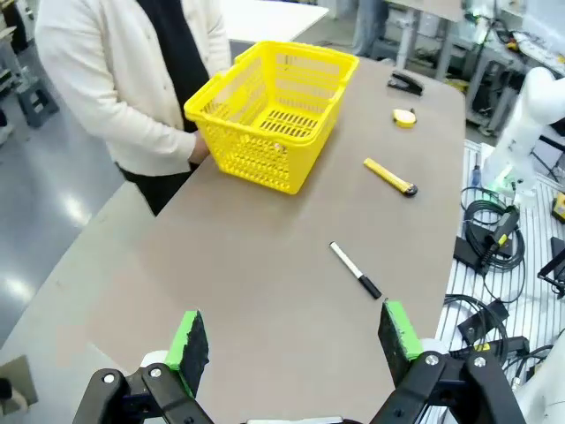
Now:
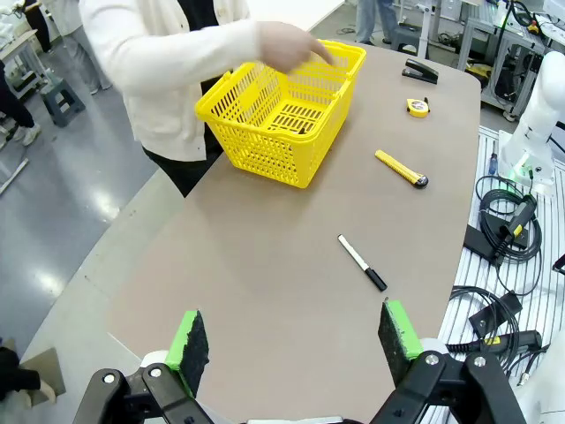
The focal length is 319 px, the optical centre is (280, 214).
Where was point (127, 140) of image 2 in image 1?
[100, 147]
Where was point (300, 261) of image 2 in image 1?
[292, 269]
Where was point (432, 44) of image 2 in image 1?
[409, 59]
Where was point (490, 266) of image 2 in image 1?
[476, 274]
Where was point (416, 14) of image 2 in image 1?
[394, 29]
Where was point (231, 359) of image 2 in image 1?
[222, 371]
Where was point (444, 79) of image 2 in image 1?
[429, 91]
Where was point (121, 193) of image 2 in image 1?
[93, 200]
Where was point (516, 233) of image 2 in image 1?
[500, 243]
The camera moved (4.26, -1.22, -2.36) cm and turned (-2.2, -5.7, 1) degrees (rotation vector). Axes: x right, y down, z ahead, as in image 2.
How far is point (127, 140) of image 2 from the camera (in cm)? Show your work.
In image 1: (100, 147)
Lens distortion: too large to triangulate
Estimated depth ≈ 230.1 cm
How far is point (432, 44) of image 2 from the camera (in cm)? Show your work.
In image 1: (409, 59)
Lens distortion: too large to triangulate
Estimated depth ≈ 265.9 cm
